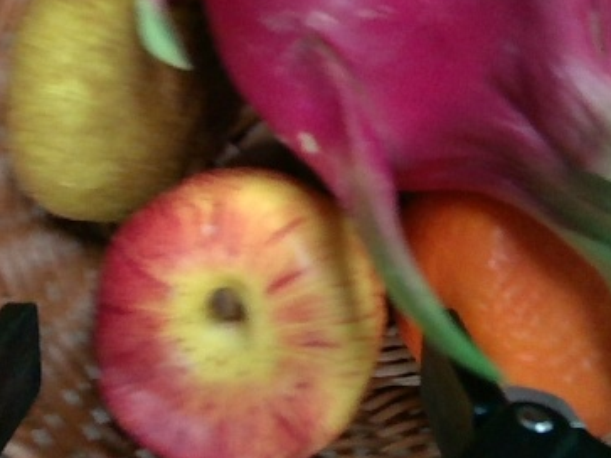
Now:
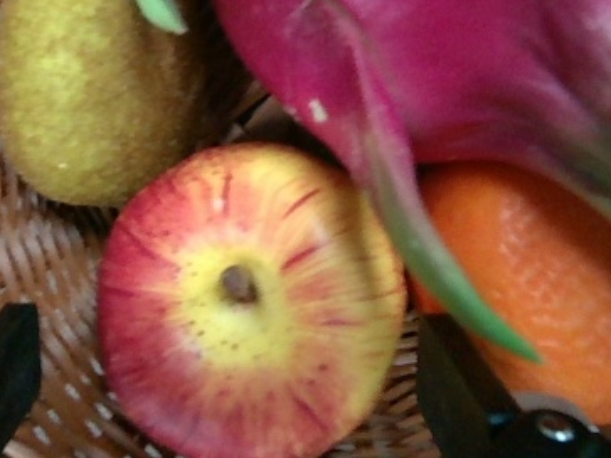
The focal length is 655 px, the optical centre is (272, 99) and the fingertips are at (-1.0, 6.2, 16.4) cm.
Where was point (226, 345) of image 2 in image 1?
[212, 361]
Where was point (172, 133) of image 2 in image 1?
[170, 155]
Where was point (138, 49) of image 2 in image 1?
[141, 77]
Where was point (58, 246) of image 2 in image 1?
[59, 257]
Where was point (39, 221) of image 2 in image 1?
[42, 233]
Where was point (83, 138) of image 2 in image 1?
[85, 160]
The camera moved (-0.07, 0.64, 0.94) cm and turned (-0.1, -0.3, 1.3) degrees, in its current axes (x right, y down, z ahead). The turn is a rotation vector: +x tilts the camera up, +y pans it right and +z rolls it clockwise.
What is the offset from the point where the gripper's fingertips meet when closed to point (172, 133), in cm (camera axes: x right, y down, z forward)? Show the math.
In image 1: (170, 155)
Lens distortion: small
With the camera's turn undone = (170, 155) rotated by (0.1, 0.3, -1.3) degrees = (175, 156)
Parallax in y = 156 − 133 = 23 px
Pixels from centre = 156 − 99 = 57 px
Depth = (focal length × move down − pixels from centre × move ahead) ÷ parallax = (655 × 0.64 − 57 × 0.94) ÷ 23 = (419.2 − 53.58) ÷ 23 = 365.62 ÷ 23 = 15.9 cm
Right of the camera = (x − centre x) × depth ÷ focal length = (172 − 272) × 15.9 ÷ 655 = -2.4 cm
Down from the camera = (y − centre y) × depth ÷ focal length = (133 − 99) × 15.9 ÷ 655 = 0.8 cm
From the fingertips = (right, down, depth) − fingertips = (-2.4, 0.8, 15.9) − (-1.0, 6.2, 16.4) = (-1.4, -5.4, -0.5) cm
If I closed now, would that point be between the fingertips? no
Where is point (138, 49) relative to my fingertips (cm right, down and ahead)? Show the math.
In image 1: (141, 77)
Lens distortion: small
With the camera's turn undone = (141, 77) rotated by (0.1, 0.3, -1.3) degrees = (144, 79)
Parallax in y = 79 − 49 = 30 px
Pixels from centre = 79 − 99 = -20 px
Depth = (focal length × move down − pixels from centre × move ahead) ÷ parallax = (655 × 0.64 − (-20) × 0.94) ÷ 30 = (419.2 − (-18.8)) ÷ 30 = 438 ÷ 30 = 14.6 cm
Right of the camera = (x − centre x) × depth ÷ focal length = (138 − 272) × 14.6 ÷ 655 = -3.0 cm
Down from the camera = (y − centre y) × depth ÷ focal length = (49 − 99) × 14.6 ÷ 655 = -1.1 cm
From the fingertips = (right, down, depth) − fingertips = (-3.0, -1.1, 14.6) − (-1.0, 6.2, 16.4) = (-2.0, -7.3, -1.8) cm
If I closed now, would that point be between the fingertips? no
